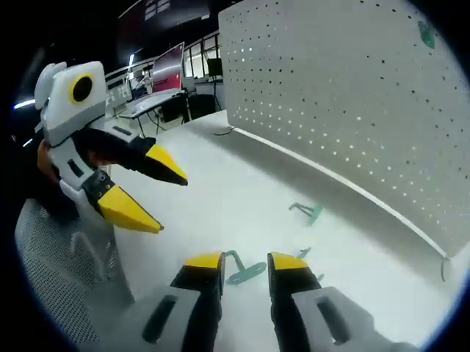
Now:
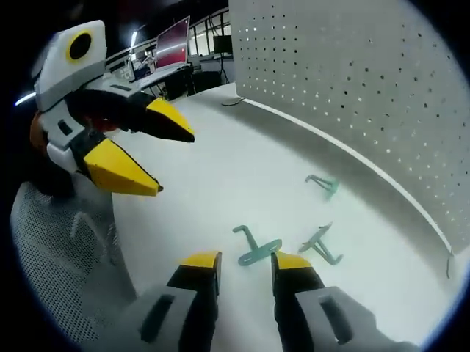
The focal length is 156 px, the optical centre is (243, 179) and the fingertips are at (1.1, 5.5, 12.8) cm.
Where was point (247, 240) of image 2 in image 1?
[235, 262]
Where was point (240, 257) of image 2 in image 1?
[230, 276]
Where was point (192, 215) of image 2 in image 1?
[187, 240]
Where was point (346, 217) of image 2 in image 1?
[328, 240]
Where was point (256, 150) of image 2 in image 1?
[245, 182]
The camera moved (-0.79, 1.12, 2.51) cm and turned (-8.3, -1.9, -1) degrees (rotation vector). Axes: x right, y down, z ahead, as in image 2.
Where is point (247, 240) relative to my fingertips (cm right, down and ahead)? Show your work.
Match in image 1: (235, 262)
Lens distortion: small
Without the rotation = (235, 262) rotated by (8.3, 1.9, 1) degrees = (239, 235)
Disparity in x = 239 − 247 = -8 px, too small to triangulate
Depth ≈ 15.2 cm
Right of the camera ≈ 0.4 cm
Down from the camera ≈ 6.2 cm
Offset = (right, down, depth) − fingertips = (0.4, 6.2, 15.2) − (1.1, 5.5, 12.8) = (-0.7, 0.7, 2.4) cm
Between the fingers? no
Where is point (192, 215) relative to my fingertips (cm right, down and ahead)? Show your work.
Match in image 1: (187, 240)
Lens distortion: small
Without the rotation = (187, 240) rotated by (8.3, 1.9, 1) degrees = (194, 214)
Disparity in x = 194 − 192 = 2 px, too small to triangulate
Depth ≈ 17.4 cm
Right of the camera ≈ -6.1 cm
Down from the camera ≈ 4.3 cm
Offset = (right, down, depth) − fingertips = (-6.1, 4.3, 17.4) − (1.1, 5.5, 12.8) = (-7.2, -1.2, 4.6) cm
Between the fingers? no
